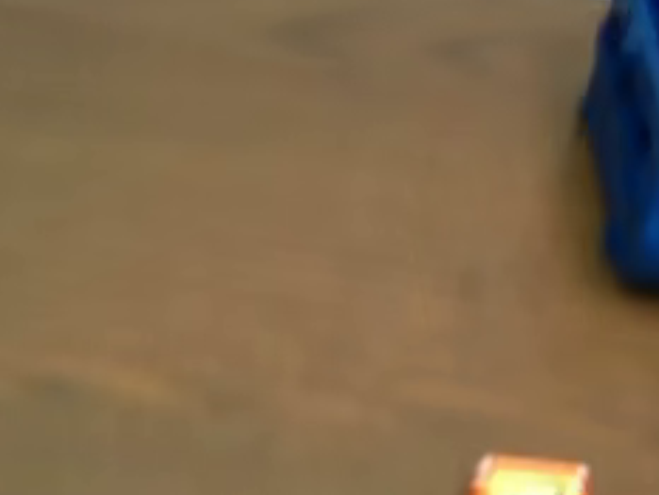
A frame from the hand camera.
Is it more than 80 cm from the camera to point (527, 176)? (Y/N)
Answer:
N
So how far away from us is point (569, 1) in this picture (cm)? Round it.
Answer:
56 cm
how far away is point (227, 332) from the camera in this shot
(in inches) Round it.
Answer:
14 in
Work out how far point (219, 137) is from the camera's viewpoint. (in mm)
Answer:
434 mm
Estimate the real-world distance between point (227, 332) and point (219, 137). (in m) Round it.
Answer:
0.12 m
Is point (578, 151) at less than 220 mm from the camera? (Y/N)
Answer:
N
